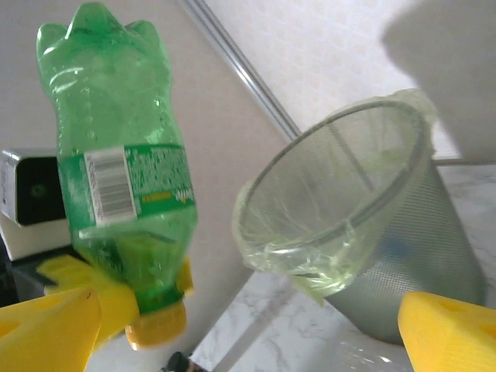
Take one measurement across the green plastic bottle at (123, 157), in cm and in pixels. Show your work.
Physical span ≈ 5.5 cm
Opposite edges: (59, 169), (182, 146)
Span in pixels = √((182 - 59)² + (169 - 146)²) = 125 px
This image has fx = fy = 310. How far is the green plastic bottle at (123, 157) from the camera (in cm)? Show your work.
Depth = focal length × physical span / span in pixels = 310 × 5.5 / 125 = 13.6 cm
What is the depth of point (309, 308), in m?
0.608
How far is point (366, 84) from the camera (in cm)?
63.8
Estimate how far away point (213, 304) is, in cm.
83.9
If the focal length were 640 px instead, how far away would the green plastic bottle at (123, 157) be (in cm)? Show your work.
Depth = focal length × physical span / span in pixels = 640 × 5.5 / 125 = 28.2 cm
